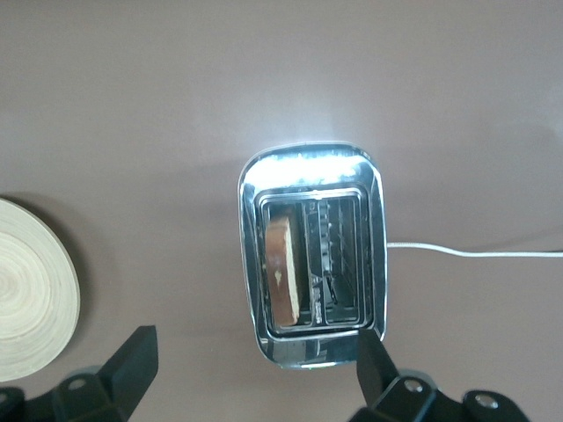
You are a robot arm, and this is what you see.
What's the distance from my viewpoint to pixel <380, 390>? Answer: 11.5 cm
At which pixel can you see the bread, and how far away, in centimeters? Answer: <283, 273>, 31.9 cm
Tell me: pixel <39, 116> or the toaster, which is nearer the camera? Answer: the toaster
How far is pixel <320, 150> from where the picture was taken? Answer: 35.1 cm
